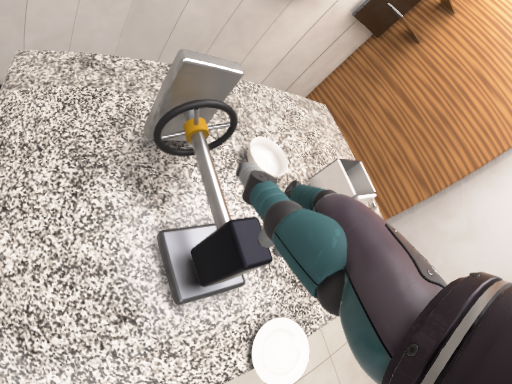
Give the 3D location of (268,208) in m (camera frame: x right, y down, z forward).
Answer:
(0.006, 0.008, 0.131)

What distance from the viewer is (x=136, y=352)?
1.218 feet

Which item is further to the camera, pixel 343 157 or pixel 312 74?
pixel 312 74

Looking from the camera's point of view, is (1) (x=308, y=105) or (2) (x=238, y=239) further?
(1) (x=308, y=105)

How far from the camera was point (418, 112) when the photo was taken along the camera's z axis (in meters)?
1.632

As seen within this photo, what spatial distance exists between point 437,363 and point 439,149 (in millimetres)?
1988

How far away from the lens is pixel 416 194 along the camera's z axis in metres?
1.700

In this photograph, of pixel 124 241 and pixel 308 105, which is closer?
pixel 124 241

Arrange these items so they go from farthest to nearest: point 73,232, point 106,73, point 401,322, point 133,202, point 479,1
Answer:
point 479,1, point 106,73, point 133,202, point 73,232, point 401,322

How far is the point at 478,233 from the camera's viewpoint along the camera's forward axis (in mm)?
1448

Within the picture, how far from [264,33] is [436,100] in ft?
4.331

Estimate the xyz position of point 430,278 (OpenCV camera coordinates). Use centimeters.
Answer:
(5.9, 2.9, 7.1)

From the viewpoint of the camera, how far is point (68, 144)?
18.30 inches

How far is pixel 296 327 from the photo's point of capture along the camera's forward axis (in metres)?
0.572

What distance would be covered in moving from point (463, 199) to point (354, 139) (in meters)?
1.034

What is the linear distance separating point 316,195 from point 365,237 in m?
0.055

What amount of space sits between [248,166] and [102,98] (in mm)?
599

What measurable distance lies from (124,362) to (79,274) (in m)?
0.175

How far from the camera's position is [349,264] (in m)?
0.089

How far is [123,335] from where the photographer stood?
0.374 metres

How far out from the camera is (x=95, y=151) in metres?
0.500

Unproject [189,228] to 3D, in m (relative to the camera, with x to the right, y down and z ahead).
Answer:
(-0.135, 0.074, 0.520)

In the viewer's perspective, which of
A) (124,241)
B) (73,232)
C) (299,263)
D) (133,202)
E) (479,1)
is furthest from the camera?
(479,1)
